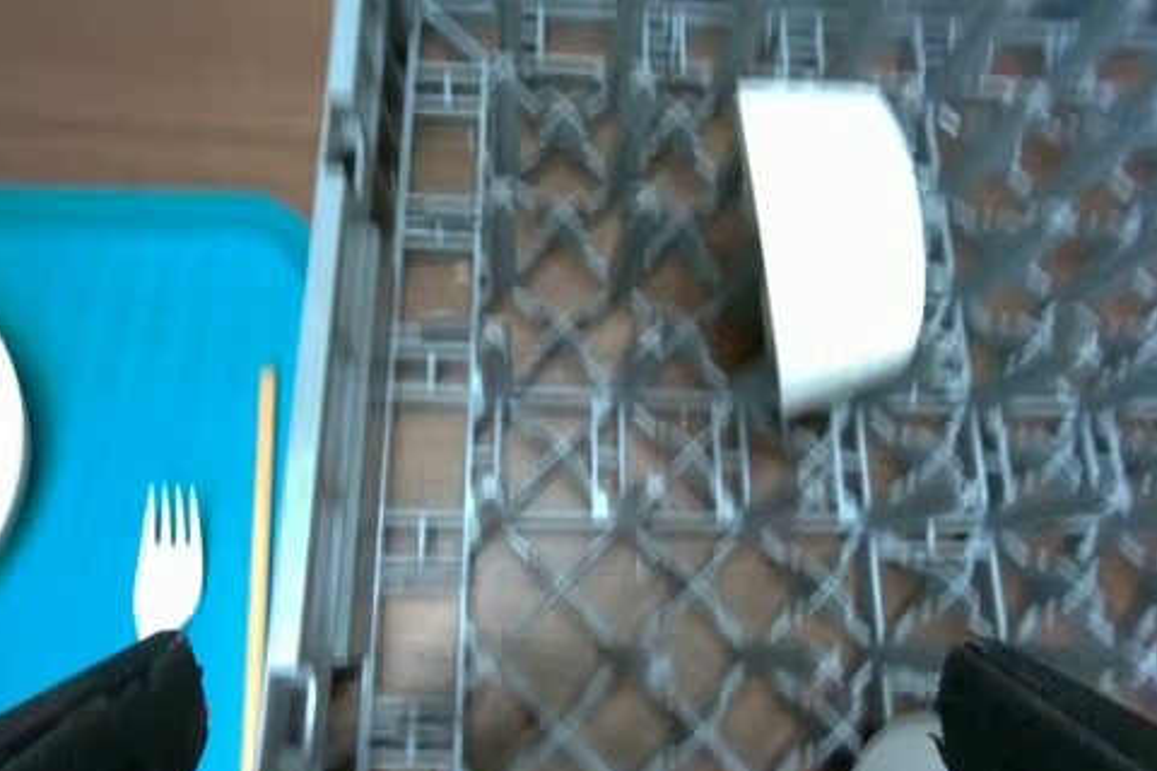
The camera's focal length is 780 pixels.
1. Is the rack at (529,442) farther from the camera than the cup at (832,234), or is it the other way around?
The rack
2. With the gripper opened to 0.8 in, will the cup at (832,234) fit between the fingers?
Nope
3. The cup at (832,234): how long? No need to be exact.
10 cm
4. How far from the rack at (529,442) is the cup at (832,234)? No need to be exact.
15 cm
